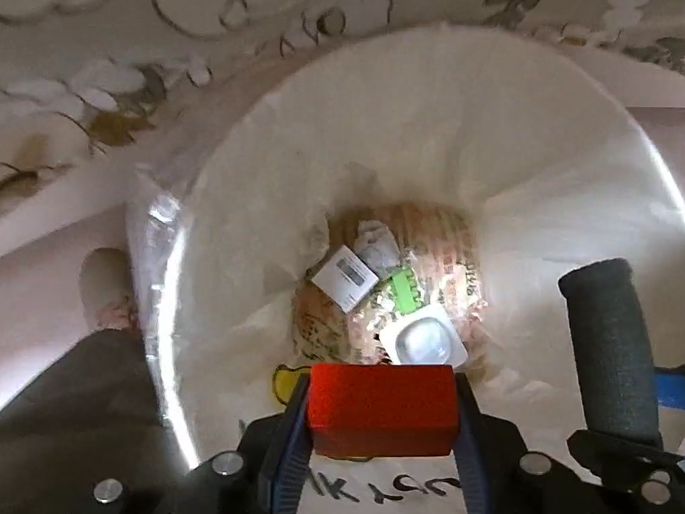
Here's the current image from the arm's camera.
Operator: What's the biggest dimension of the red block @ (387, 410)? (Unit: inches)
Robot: Somewhere around 1.5 inches.
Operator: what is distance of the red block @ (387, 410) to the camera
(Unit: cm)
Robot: Maybe 10.2 centimetres.
